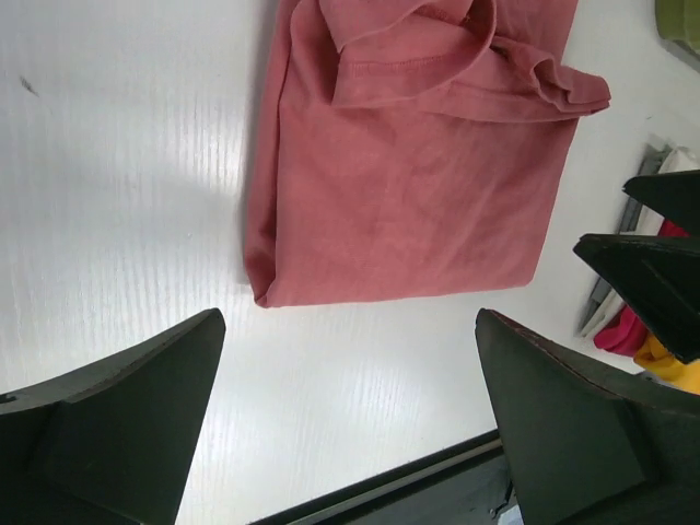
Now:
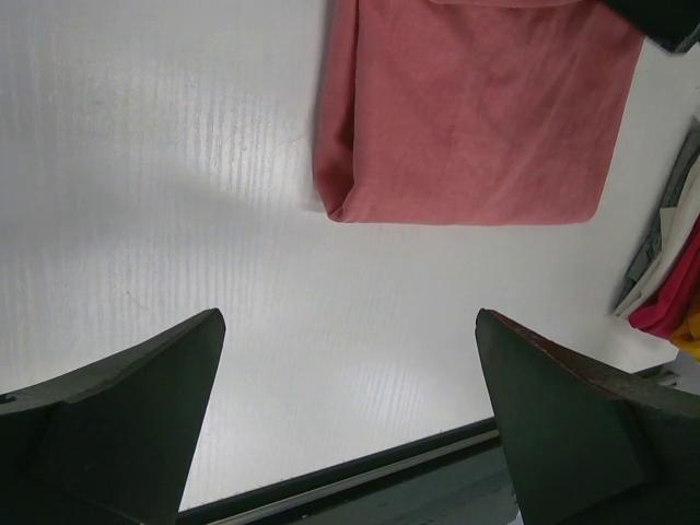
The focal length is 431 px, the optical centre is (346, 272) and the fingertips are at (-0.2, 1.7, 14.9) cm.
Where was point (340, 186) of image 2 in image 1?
[265, 275]
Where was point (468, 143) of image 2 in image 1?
[393, 230]
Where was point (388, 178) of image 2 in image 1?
[311, 268]
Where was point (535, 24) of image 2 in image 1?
[460, 120]
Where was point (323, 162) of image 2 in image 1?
[251, 250]
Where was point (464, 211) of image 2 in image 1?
[394, 289]
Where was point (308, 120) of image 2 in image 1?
[236, 215]
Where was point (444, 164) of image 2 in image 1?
[369, 251]
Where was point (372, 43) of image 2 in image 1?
[293, 148]
